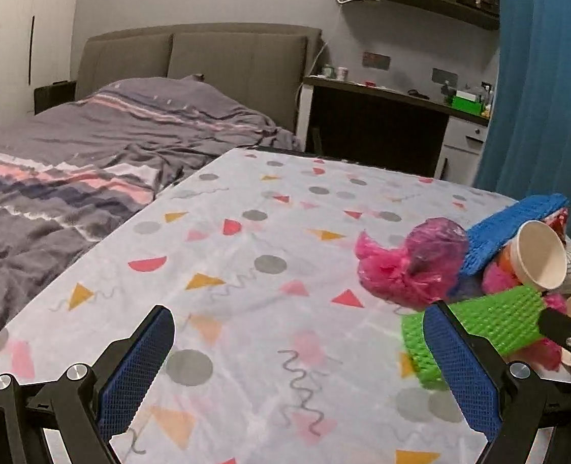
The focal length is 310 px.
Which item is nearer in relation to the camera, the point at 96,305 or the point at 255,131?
the point at 96,305

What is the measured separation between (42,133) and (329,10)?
1725mm

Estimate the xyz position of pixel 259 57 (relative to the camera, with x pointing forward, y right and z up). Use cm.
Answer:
(151.4, -15.3, 96.1)

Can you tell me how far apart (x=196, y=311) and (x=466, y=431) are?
0.217 meters

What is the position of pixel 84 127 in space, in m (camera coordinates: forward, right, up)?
(1.168, -0.950, 0.478)

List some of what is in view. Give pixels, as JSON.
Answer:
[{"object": "blue curtain", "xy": [556, 77]}]

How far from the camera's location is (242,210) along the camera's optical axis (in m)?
0.389

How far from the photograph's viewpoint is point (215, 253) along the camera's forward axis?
11.95 inches

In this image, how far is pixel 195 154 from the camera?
0.933m

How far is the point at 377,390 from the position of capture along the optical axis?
7.14 inches

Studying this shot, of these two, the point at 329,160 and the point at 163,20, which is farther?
the point at 163,20

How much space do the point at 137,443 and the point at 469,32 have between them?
2212mm

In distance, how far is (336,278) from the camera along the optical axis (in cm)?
28.8

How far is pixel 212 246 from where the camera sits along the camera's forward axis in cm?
31.3

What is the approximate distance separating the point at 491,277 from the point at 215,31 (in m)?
1.958

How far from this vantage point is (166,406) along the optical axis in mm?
155

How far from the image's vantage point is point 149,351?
0.087 m

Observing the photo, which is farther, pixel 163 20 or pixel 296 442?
pixel 163 20
